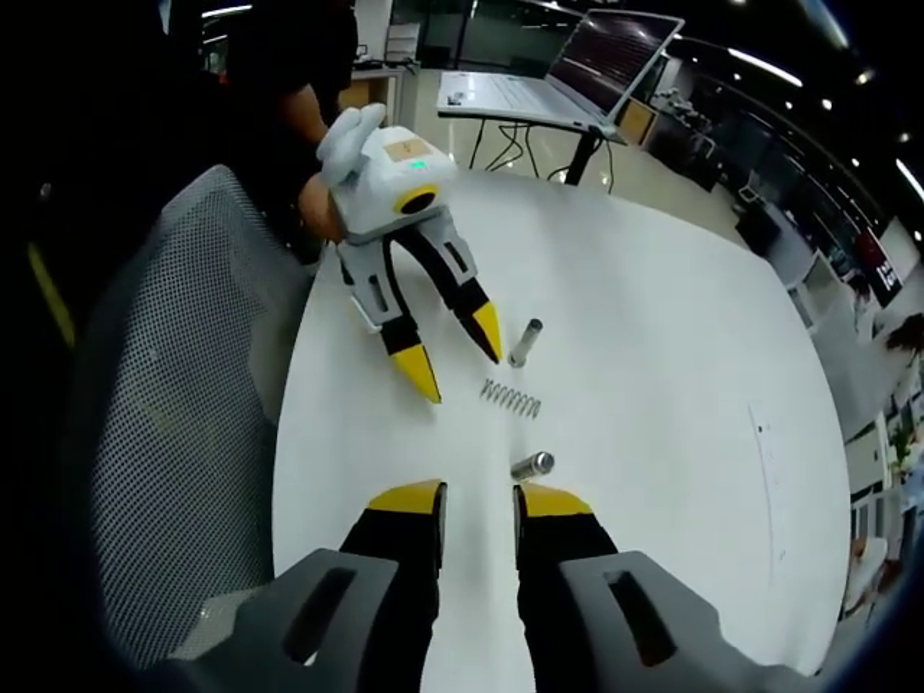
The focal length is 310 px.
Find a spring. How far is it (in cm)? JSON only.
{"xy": [508, 397], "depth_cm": 26.3}
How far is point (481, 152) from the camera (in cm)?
207.2
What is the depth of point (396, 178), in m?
0.14
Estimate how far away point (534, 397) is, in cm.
26.6
